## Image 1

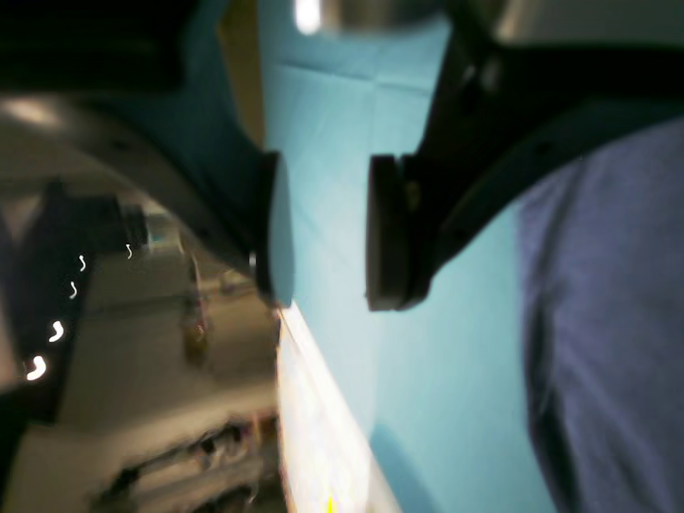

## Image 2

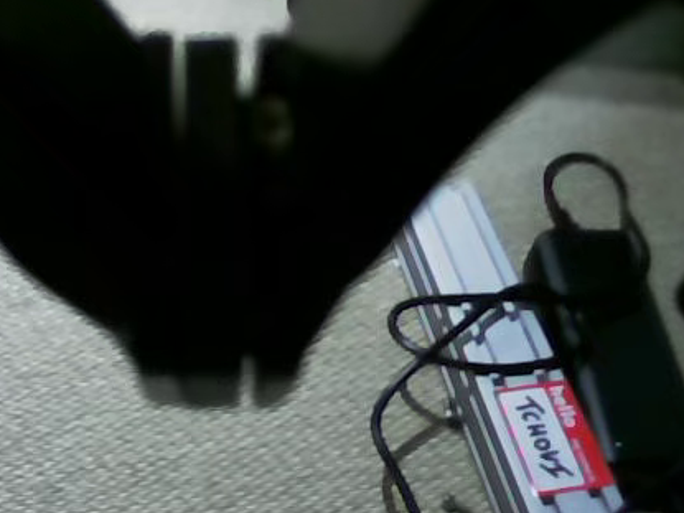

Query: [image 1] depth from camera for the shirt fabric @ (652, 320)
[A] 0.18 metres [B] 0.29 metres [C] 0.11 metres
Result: A
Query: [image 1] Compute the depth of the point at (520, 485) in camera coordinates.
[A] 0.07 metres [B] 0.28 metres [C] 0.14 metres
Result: B
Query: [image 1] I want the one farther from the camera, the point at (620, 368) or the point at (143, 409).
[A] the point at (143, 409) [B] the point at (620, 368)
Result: A
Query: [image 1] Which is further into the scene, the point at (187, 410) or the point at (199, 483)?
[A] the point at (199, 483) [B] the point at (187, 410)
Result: B
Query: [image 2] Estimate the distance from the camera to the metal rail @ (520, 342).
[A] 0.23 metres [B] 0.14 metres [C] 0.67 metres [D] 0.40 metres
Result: C
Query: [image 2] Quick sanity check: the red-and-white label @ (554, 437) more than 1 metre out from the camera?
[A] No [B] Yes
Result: A
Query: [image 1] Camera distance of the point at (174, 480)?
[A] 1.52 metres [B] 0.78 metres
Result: A
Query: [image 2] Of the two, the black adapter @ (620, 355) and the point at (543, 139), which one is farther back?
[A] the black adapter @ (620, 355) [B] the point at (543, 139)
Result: B
